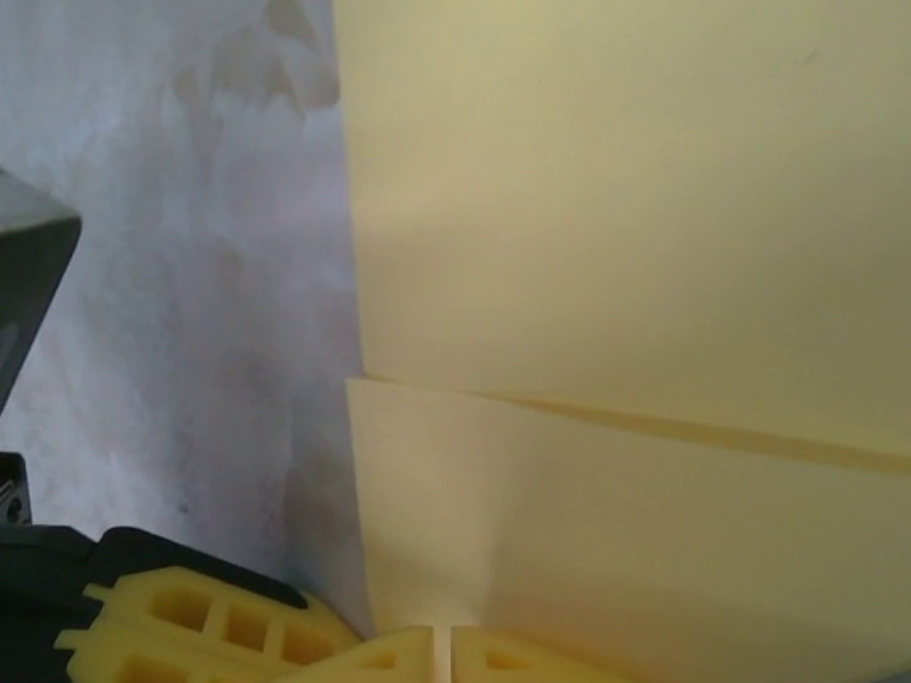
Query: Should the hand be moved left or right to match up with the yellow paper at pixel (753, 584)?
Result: Right
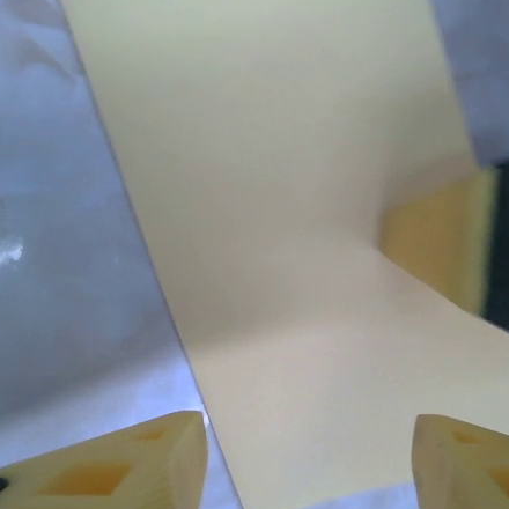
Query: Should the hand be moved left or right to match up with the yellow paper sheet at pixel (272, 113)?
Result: Left
